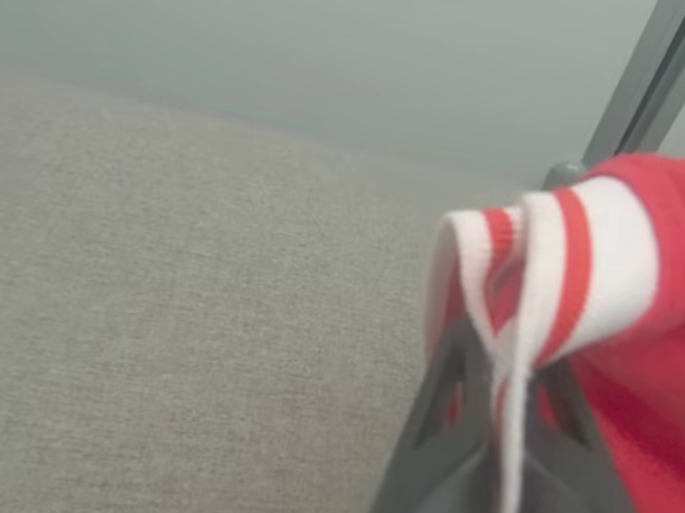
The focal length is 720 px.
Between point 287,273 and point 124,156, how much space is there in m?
0.093

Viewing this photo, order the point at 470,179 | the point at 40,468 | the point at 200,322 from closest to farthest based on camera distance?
the point at 40,468 → the point at 200,322 → the point at 470,179

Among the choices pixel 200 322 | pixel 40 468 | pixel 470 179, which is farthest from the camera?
pixel 470 179

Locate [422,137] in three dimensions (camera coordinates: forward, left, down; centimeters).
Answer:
(65.7, -7.2, -10.6)

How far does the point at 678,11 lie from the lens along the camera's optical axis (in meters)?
0.563

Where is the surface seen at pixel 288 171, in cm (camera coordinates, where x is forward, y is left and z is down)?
(33.5, 2.2, -3.7)

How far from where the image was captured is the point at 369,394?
0.769 ft

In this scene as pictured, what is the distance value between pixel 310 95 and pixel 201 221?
0.371 metres

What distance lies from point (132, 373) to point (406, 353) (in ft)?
0.277

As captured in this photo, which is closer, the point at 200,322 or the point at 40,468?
the point at 40,468

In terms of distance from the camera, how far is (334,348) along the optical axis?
248 mm

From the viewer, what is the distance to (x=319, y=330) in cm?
25.3

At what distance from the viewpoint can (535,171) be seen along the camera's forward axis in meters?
0.666

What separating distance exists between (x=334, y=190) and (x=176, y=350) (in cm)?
11.8

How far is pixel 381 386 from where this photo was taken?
237 millimetres

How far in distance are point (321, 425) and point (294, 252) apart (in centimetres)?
8.3

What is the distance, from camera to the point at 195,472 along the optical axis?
205 mm

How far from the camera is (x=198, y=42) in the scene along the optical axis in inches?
24.50

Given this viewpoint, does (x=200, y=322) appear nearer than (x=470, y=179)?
Yes

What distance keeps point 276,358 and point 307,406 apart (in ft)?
0.067

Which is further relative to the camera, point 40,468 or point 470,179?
point 470,179

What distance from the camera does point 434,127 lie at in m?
0.650

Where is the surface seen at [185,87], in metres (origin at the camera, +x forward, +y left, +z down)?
(0.649, 0.125, -0.139)
